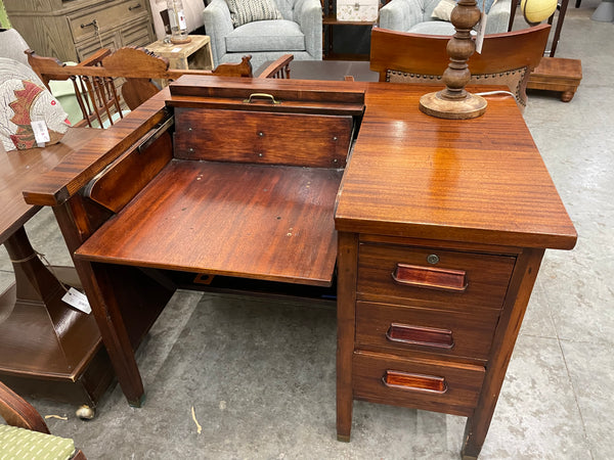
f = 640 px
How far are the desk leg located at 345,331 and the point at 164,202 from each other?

0.68 meters

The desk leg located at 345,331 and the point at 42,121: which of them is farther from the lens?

The point at 42,121

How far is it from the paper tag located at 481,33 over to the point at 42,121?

1.57 meters

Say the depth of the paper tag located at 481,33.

1.77 meters

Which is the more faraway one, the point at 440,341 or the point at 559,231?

The point at 440,341

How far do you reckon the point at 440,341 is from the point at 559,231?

0.46 meters

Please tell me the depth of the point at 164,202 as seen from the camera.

1.97 meters

